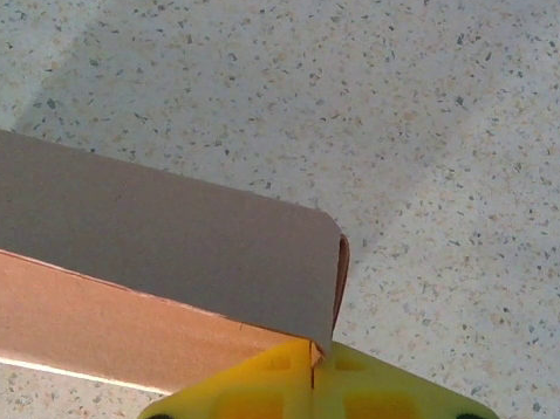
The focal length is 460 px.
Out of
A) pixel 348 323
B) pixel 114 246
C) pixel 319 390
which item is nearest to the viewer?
pixel 319 390

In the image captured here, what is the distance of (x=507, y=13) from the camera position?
0.22 metres

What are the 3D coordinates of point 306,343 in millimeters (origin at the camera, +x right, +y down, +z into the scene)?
(5, 26, 90)

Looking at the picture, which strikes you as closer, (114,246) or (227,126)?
(114,246)

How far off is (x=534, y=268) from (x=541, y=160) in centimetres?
5.2

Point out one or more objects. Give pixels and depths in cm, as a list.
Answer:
- paper box (106, 273): 8.7 cm

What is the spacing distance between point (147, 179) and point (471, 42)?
7.21 inches

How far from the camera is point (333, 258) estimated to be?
0.10 meters

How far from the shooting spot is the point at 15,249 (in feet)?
0.29

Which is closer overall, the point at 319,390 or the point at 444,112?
the point at 319,390

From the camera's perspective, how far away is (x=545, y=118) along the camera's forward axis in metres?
0.21

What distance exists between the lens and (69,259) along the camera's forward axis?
0.09m

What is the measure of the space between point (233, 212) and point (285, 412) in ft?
0.16

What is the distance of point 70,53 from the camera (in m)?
0.21

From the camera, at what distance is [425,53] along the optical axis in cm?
21.8

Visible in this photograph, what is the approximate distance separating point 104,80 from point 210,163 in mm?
62

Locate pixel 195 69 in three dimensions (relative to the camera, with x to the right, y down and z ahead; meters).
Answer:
(-0.039, -0.065, 0.214)

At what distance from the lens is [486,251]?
207mm
